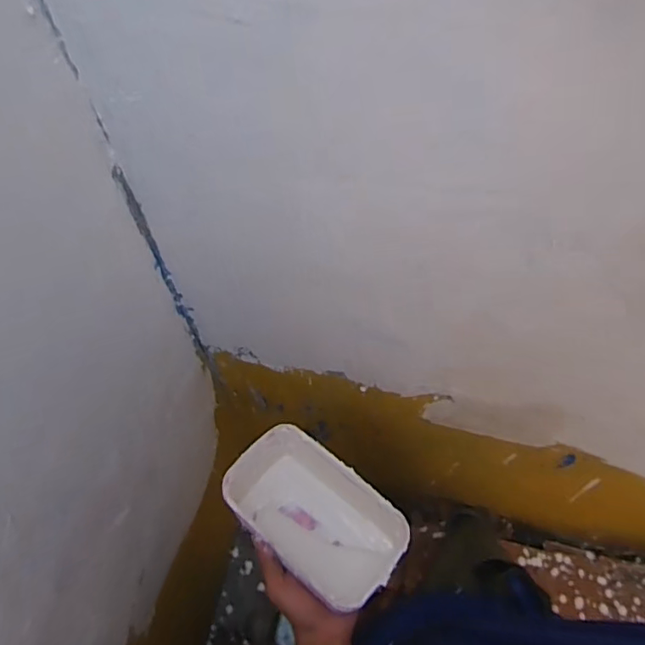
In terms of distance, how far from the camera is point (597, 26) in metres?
0.364

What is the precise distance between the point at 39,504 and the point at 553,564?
55.42 inches

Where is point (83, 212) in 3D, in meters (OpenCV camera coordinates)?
(-0.257, -0.118, 0.571)

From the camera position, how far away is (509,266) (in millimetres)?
618

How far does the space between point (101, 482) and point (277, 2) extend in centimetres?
60.2

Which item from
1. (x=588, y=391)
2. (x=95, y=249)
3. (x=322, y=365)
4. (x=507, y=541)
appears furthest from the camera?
(x=507, y=541)

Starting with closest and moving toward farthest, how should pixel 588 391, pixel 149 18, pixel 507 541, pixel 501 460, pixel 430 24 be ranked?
pixel 430 24
pixel 149 18
pixel 588 391
pixel 501 460
pixel 507 541

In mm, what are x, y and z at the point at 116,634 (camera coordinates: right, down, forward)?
(-329, 499, 848)

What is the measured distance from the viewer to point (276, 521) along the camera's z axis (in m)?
0.595

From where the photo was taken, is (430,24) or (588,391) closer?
(430,24)

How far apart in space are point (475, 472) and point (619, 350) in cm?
63.0

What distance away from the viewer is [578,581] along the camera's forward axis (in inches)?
58.11

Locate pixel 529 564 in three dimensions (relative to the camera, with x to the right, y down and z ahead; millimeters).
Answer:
(566, 664, 1454)

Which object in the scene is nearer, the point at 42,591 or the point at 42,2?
the point at 42,2

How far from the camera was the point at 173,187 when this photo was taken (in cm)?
64.6

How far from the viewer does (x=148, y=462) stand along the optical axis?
2.758 feet

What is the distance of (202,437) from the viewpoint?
1.077 metres

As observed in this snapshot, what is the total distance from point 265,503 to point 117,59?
48.4 centimetres

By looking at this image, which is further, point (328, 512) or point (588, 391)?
point (588, 391)

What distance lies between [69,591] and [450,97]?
0.723 meters

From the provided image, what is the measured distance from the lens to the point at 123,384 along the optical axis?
71.3 centimetres

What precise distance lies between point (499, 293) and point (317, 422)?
67.0cm

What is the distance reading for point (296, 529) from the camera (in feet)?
1.945
